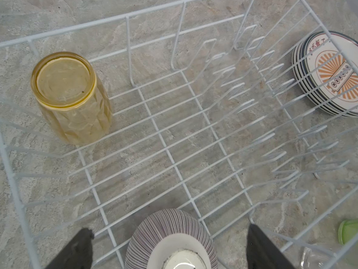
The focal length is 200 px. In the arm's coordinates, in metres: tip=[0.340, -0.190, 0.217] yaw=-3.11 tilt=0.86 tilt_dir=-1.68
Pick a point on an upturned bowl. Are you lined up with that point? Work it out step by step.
Upturned bowl: pixel (171, 256)
Going straight down, the gripper lands at: (138, 220)
Error right in the picture ≈ 0.029 m
Error up in the picture ≈ -0.028 m
Picture right, in the arm's axes = (cos(yaw), sin(yaw)) = (cos(-3.11), sin(-3.11)) = (-1.000, -0.032)
Picture up, in the arm's axes = (-sin(yaw), cos(yaw)) = (0.032, -1.000)
Move = error right · picture right + error up · picture up = 0.029 · (-1.000, -0.032) + (-0.028) · (0.032, -1.000) = (-0.030, 0.027) m
Target = tip + move = (0.340, -0.190) + (-0.030, 0.027) = (0.310, -0.163) m
Distance to move = √((-0.030)² + 0.027²) = 0.040 m
Lined up (within 0.02 m)? 0.040 ≥ 0.02, so no
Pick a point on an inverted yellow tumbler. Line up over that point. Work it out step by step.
Inverted yellow tumbler: pixel (70, 98)
Going straight down, the gripper lands at: (138, 220)
Error right in the picture ≈ -0.079 m
Error up in the picture ≈ 0.109 m
Picture right, in the arm's axes = (cos(yaw), sin(yaw)) = (cos(-3.11), sin(-3.11)) = (-1.000, -0.032)
Picture up, in the arm's axes = (-sin(yaw), cos(yaw)) = (0.032, -1.000)
Move = error right · picture right + error up · picture up = -0.079 · (-1.000, -0.032) + 0.109 · (0.032, -1.000) = (0.082, -0.106) m
Target = tip + move = (0.340, -0.190) + (0.082, -0.106) = (0.422, -0.296) m
Distance to move = √(0.082² + (-0.106)²) = 0.134 m
Already lined up (within 0.02 m)? 0.134 ≥ 0.02, so no
